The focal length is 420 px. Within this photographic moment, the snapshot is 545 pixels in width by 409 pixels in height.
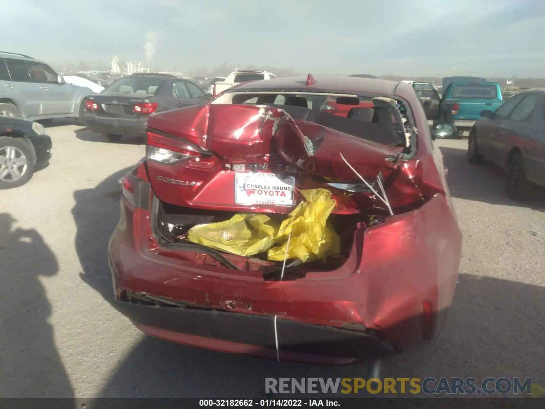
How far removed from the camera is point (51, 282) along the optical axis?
3.44m

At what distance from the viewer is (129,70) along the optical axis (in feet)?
177

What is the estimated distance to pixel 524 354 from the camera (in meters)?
2.66

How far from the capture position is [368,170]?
2.27m

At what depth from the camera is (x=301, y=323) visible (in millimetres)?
1950

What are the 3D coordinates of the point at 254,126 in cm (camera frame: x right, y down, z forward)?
(-11, -45, 242)

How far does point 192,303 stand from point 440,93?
2661 cm

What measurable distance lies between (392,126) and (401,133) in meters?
0.35

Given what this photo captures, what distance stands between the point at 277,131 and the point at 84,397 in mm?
1830

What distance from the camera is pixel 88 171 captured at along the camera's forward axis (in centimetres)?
690

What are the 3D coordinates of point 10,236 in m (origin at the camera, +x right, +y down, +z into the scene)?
(-2.71, 0.33, 4.32)

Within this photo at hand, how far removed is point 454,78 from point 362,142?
66.3 feet

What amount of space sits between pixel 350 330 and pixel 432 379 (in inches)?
35.2

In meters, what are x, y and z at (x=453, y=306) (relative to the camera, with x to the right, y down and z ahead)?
(1.38, 0.78, 3.20)

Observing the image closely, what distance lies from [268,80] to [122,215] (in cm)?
185

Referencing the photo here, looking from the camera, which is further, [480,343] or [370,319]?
[480,343]

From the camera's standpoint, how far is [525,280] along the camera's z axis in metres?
3.60

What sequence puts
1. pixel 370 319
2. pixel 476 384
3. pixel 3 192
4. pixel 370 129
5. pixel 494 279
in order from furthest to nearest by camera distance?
pixel 3 192 → pixel 494 279 → pixel 370 129 → pixel 476 384 → pixel 370 319

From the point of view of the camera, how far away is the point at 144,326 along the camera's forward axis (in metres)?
2.38

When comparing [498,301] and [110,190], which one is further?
[110,190]

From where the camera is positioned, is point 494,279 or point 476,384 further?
point 494,279

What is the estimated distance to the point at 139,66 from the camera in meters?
50.5

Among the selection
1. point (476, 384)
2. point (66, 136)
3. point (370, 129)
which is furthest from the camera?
point (66, 136)
